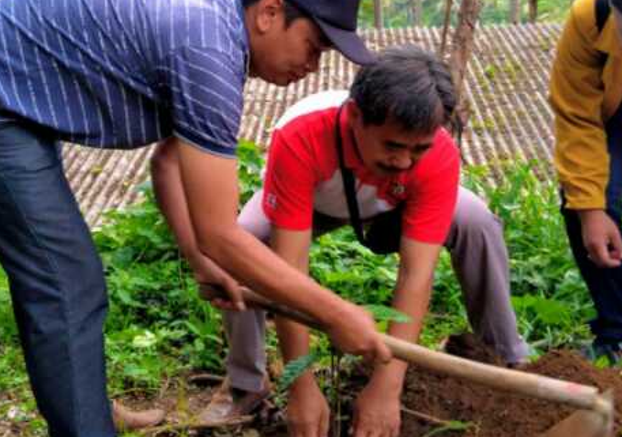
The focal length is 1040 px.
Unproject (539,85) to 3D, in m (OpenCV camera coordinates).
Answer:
(2.62, -1.53, 11.98)

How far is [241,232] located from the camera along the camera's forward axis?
233 centimetres

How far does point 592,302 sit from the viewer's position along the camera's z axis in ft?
13.7

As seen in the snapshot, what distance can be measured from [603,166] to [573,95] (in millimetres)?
253

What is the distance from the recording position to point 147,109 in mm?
2496

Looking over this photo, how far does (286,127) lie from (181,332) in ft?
4.46

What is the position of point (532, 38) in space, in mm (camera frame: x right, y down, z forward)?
(2942, -2386, 13873)

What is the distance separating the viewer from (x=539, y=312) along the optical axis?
3976mm

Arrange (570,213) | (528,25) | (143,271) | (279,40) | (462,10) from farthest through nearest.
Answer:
(528,25), (462,10), (143,271), (570,213), (279,40)

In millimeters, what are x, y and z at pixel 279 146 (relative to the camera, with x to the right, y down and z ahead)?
(-88, -203, 2926)

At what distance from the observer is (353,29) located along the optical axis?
2348 mm

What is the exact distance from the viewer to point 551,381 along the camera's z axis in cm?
249

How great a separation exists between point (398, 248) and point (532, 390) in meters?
0.85

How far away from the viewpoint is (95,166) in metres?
10.4

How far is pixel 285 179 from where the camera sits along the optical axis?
2870 millimetres

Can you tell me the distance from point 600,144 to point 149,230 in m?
2.07

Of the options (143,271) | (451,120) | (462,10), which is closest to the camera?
(451,120)

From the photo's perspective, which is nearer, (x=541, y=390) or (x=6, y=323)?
(x=541, y=390)

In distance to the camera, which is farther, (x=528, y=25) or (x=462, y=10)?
(x=528, y=25)

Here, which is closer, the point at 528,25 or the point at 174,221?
the point at 174,221

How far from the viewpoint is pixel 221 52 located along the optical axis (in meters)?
2.27

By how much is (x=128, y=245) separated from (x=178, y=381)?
1.09 metres

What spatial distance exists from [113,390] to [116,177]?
645 centimetres
